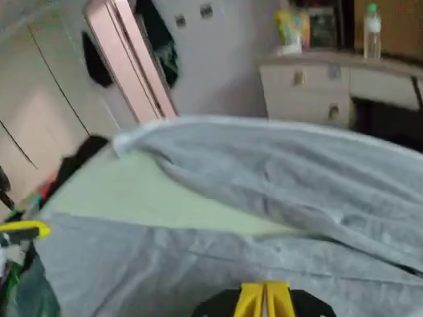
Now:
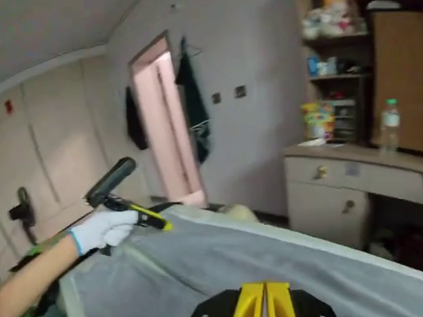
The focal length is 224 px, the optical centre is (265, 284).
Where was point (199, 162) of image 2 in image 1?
[169, 87]
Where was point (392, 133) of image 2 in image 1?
[376, 38]
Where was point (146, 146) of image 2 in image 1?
[111, 81]
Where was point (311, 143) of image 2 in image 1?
[286, 49]
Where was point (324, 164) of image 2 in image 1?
[302, 69]
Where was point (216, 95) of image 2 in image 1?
[179, 18]
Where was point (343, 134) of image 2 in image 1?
[321, 40]
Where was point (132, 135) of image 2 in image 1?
[95, 76]
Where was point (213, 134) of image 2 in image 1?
[180, 56]
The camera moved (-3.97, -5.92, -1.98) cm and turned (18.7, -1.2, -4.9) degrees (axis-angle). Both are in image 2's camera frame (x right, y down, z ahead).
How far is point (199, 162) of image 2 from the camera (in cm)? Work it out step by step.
In image 1: (169, 87)
Lens distortion: too large to triangulate
Estimated depth ~ 204.9 cm
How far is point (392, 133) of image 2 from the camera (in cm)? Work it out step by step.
In image 1: (376, 38)
Lens distortion: too large to triangulate
Estimated depth ~ 75.2 cm
